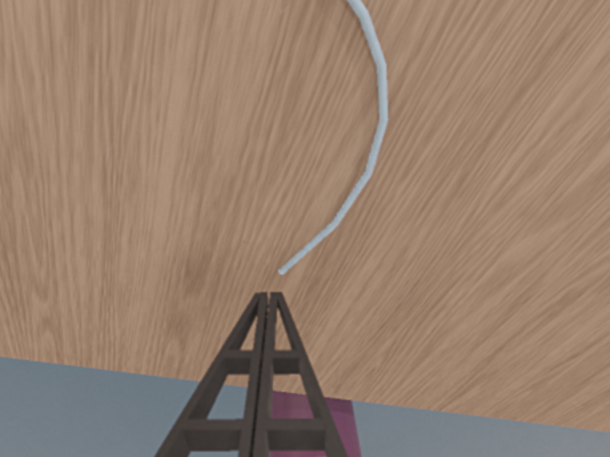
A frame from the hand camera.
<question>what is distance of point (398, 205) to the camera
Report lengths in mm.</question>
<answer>170 mm</answer>
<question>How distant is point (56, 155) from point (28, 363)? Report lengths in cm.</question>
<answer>194.1 cm</answer>
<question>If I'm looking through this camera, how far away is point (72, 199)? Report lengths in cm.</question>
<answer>15.5 cm</answer>
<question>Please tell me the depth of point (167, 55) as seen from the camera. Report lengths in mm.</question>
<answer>123 mm</answer>
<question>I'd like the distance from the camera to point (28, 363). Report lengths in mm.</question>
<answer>1582 mm</answer>
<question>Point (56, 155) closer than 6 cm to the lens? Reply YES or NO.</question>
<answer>NO</answer>
